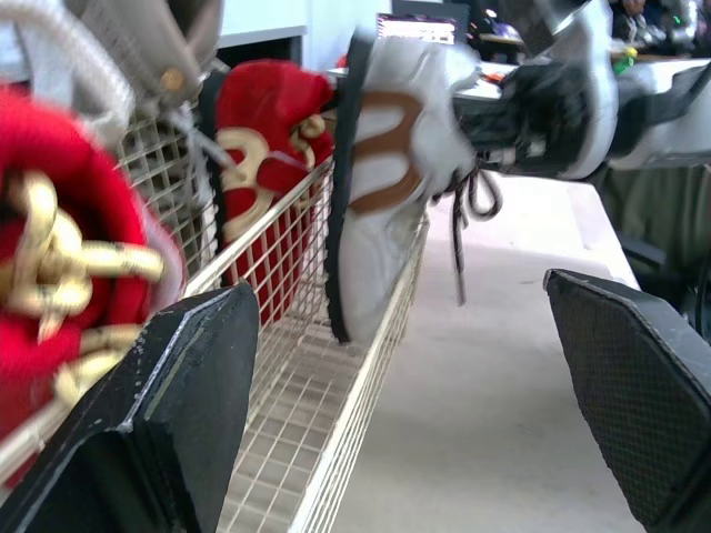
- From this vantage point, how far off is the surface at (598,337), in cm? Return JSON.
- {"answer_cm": 8.0}
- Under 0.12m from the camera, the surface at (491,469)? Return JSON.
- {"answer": false}
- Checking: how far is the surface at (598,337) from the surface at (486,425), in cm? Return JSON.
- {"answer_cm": 22.4}
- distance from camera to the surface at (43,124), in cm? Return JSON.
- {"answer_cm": 9.4}
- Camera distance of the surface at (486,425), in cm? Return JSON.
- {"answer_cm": 28.1}
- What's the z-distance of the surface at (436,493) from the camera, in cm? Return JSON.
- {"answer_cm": 24.0}
